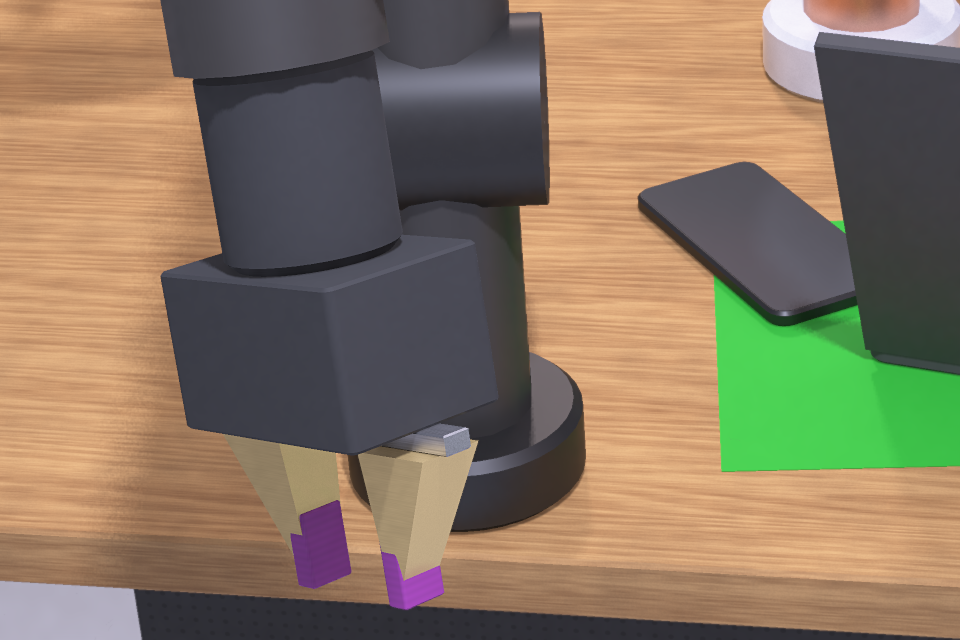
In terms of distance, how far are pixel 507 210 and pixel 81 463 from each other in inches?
9.56

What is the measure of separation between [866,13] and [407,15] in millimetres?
463

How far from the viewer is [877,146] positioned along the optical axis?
3.673 feet

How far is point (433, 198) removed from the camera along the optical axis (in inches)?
42.83

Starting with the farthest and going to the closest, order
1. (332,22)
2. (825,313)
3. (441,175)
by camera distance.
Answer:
(825,313) > (441,175) > (332,22)

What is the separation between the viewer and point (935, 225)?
45.23 inches

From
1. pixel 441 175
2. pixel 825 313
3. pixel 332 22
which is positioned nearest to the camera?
pixel 332 22

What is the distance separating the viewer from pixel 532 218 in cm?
138.3

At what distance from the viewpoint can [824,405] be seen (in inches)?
47.88

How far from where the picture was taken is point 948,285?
1.180 meters

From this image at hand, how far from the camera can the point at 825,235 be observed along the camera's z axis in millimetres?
1331

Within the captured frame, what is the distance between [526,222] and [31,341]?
0.839 ft

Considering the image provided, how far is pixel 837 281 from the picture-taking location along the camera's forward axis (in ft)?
4.239

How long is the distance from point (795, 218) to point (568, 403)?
23.1 cm

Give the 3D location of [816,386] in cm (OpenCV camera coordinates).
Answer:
(15.2, 3.0, 123.0)

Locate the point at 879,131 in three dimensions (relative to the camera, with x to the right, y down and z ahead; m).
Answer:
(0.163, -0.077, 1.111)

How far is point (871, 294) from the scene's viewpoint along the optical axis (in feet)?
3.951

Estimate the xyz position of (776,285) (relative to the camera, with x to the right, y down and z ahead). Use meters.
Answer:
(0.140, -0.016, 1.293)

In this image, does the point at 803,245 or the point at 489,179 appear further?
the point at 803,245

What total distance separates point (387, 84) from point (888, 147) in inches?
8.30

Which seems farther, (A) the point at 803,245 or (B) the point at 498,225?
(A) the point at 803,245

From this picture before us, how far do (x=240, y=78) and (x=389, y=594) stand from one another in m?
0.151

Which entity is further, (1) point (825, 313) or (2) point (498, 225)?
(1) point (825, 313)
